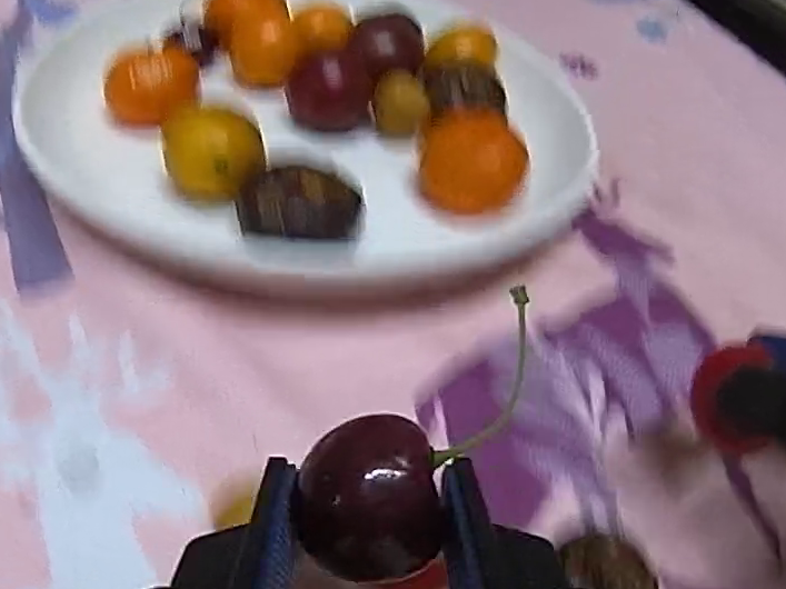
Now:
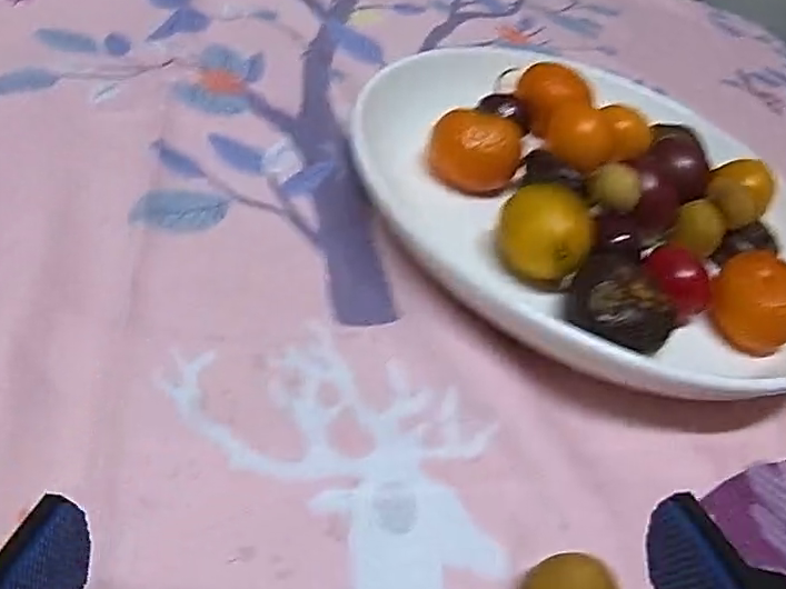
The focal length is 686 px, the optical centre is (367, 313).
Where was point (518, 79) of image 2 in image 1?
[205, 4]
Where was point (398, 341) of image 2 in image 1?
[75, 298]
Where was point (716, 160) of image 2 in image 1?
[432, 34]
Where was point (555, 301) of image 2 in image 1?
[233, 216]
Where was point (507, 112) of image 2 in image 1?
[189, 40]
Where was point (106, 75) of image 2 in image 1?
out of view
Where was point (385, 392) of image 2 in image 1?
[65, 353]
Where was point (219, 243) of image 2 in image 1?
out of view
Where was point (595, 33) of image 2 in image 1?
out of view
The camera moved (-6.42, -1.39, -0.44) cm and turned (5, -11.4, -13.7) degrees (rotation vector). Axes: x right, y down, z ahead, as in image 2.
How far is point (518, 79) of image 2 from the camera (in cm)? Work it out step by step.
Match in image 1: (205, 4)
Lens distortion: too large to triangulate
Depth by eye ≈ 35.5 cm
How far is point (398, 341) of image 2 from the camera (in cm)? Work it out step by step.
Match in image 1: (75, 298)
Lens distortion: too large to triangulate
Depth by eye ≈ 24.0 cm
